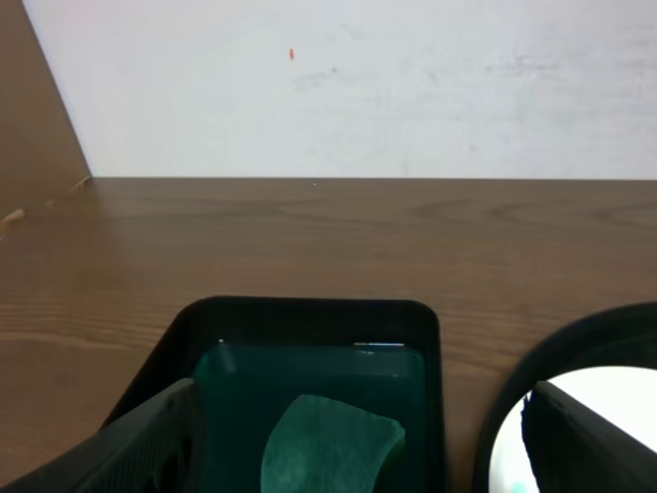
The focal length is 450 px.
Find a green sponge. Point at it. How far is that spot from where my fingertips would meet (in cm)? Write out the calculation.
Where the fingertips would meet: at (360, 405), depth: about 9.5 cm
Green sponge: at (336, 443), depth: about 23.6 cm
Ahead = object depth - fingertip depth = 23.6 - 9.5 = 14.1 cm
Right of the fingertips: about -1.4 cm
Down from the fingertips: about 7.0 cm
Total distance = sqrt(ahead^2 + right^2 + down^2) = sqrt(14.1^2 + (-1.4)^2 + 7.0^2) = 15.8 cm
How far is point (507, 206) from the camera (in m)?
0.526
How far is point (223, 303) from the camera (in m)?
0.331
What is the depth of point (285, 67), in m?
0.561
